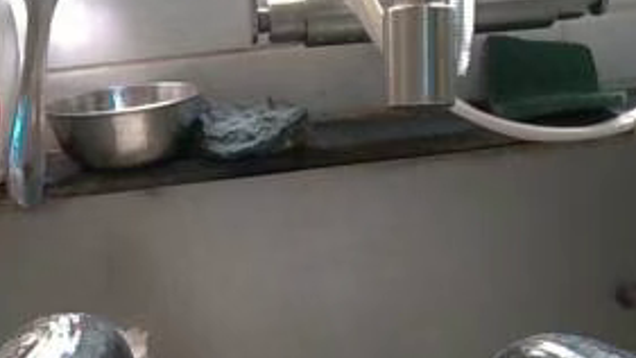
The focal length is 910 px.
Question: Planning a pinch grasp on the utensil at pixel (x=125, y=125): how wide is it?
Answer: about 0.075 m

